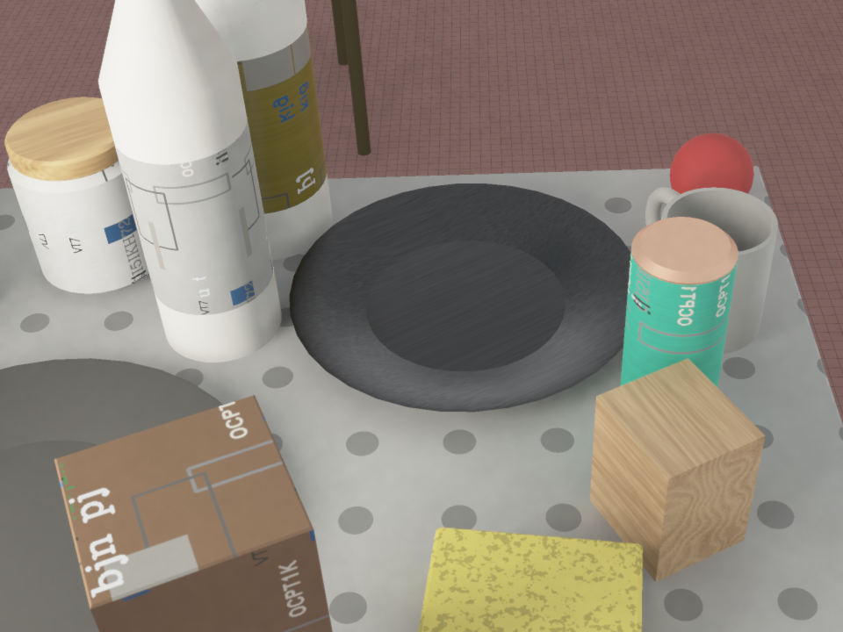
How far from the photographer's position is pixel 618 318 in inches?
28.91

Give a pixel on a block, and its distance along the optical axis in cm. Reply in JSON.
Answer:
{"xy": [673, 467], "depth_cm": 55.8}

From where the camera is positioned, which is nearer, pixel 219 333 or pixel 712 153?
pixel 219 333

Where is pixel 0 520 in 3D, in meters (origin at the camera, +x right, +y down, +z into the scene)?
(-0.233, 0.113, 0.655)

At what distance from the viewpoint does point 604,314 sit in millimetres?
742

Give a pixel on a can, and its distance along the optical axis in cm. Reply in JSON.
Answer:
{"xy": [678, 298], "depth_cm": 58.7}

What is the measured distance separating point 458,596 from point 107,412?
26.1 cm

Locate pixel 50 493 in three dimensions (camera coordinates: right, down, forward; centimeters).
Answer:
(-20.9, 10.0, 66.8)

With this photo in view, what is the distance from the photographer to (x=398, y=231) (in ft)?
2.70

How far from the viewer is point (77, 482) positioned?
0.41 m

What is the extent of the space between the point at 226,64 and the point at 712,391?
31.0 centimetres

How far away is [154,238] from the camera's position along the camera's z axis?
2.262ft

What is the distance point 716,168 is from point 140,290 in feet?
1.30

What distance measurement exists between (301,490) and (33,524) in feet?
0.48

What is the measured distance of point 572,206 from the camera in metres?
0.82

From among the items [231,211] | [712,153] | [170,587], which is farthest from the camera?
[712,153]

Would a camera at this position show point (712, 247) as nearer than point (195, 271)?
Yes

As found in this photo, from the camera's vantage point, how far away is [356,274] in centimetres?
79.2

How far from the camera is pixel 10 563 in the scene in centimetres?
63.2
